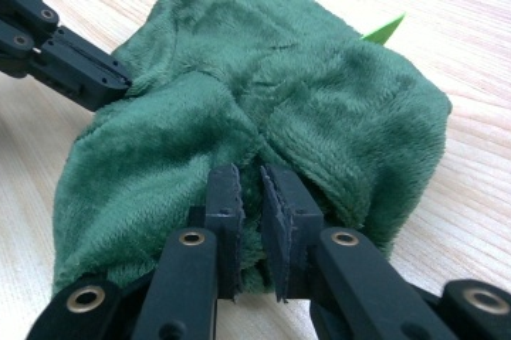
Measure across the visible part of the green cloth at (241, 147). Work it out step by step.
True span ≈ 12.4 cm
Edge pixels: (71, 147), (443, 147)
Apparent span = 443 - 71 = 372 px
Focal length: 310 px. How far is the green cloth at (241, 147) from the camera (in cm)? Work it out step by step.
Distance = focal length * true span / apparent span = 310 * 12.4 / 372 = 10.3 cm
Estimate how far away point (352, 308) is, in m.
0.052
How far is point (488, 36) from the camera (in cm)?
18.0
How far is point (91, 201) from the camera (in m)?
0.101
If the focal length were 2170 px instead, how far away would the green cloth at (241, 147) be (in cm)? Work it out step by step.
Distance = focal length * true span / apparent span = 2170 * 12.4 / 372 = 72.3 cm
